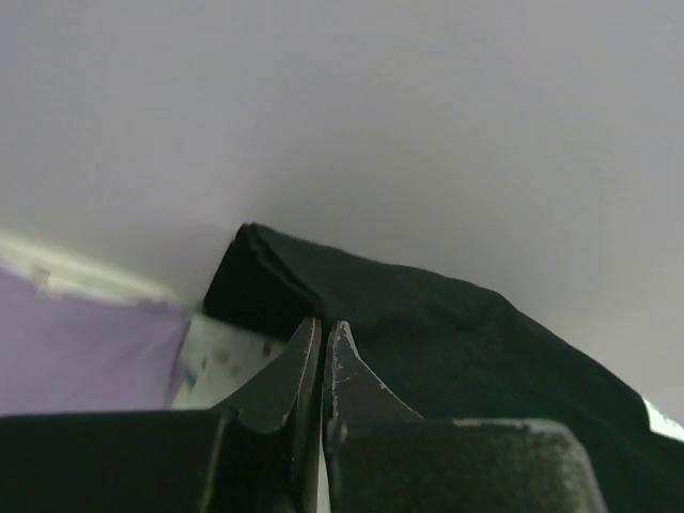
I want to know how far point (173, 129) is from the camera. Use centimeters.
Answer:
Roughly 32.0 cm.
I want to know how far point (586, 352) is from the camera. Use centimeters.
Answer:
Roughly 63.9 cm.
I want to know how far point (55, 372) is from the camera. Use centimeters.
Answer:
Roughly 34.9 cm.
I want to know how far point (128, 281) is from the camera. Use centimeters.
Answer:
Roughly 45.3 cm.
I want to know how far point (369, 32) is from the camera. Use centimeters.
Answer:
Roughly 26.8 cm.
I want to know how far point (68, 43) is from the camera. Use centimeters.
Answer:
Roughly 26.8 cm.
